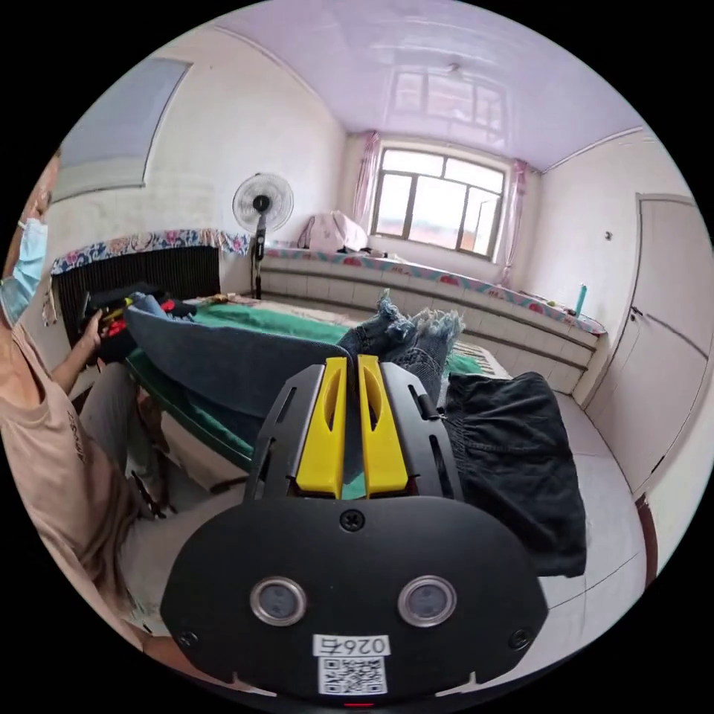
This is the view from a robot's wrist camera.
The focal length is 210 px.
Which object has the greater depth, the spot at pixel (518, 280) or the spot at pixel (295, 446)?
spot at pixel (518, 280)
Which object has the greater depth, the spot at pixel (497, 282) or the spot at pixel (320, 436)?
spot at pixel (497, 282)
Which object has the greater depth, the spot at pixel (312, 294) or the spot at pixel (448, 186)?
spot at pixel (448, 186)
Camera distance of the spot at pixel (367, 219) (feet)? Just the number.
10.1
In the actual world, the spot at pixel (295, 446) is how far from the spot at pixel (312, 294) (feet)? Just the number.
6.3
